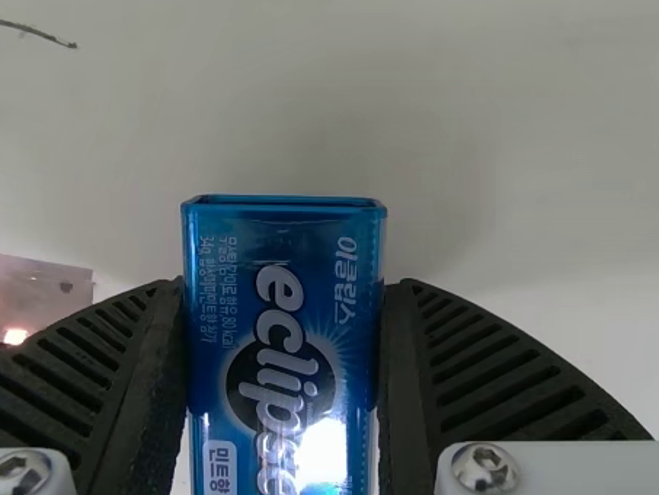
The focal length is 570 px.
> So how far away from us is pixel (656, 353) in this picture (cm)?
15.6
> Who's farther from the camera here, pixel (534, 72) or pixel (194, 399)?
pixel (534, 72)
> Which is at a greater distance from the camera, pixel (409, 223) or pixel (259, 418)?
pixel (409, 223)
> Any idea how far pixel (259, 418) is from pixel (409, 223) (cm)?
6.5
